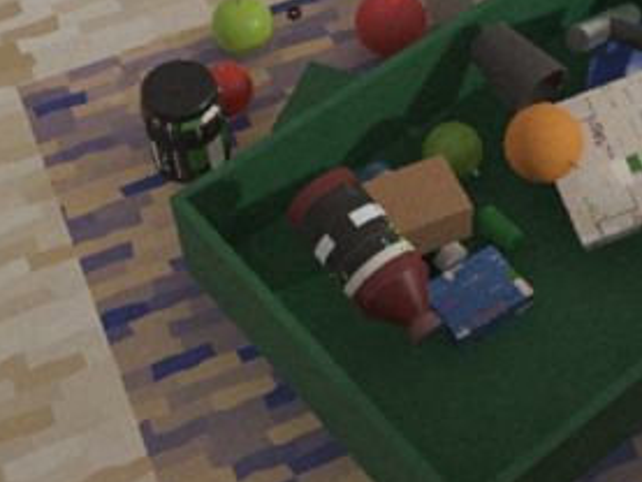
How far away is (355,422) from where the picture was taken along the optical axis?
111.7 centimetres

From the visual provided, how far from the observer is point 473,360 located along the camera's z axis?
1.235m

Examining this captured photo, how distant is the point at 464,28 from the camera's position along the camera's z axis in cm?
132.6

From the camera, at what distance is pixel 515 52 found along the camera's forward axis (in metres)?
1.284

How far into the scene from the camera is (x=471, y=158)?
131.3cm

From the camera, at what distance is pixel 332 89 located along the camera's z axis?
4.593ft

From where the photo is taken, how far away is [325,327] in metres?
1.263

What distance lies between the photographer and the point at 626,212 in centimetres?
124.3

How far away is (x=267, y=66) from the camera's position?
1458 mm
